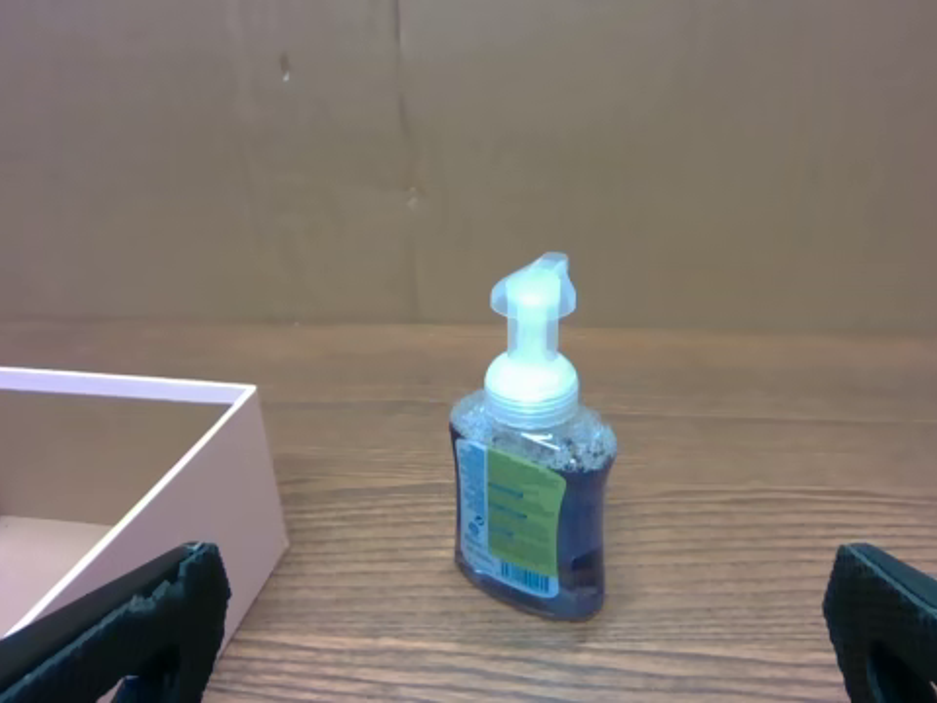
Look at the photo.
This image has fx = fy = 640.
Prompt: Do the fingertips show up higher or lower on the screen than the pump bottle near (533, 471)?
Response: lower

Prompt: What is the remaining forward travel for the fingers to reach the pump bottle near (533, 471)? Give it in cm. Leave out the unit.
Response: 15.8

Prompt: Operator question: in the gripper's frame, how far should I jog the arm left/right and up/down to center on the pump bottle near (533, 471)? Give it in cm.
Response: right: 0.6 / down: 9.2

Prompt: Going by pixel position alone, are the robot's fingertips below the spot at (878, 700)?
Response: no

